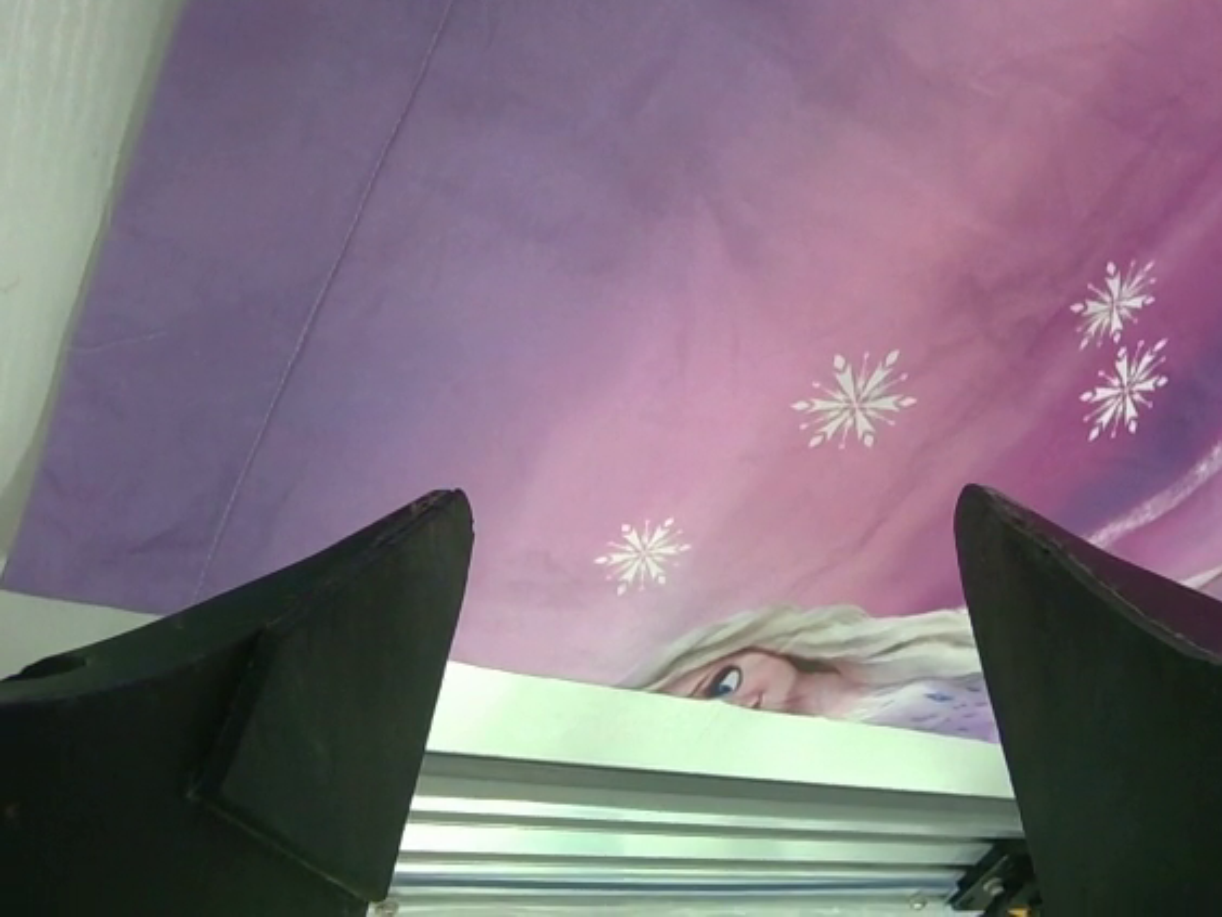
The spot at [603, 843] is 0 cm above the work surface.
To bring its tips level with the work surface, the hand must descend 11 cm.
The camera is 21 cm above the work surface.
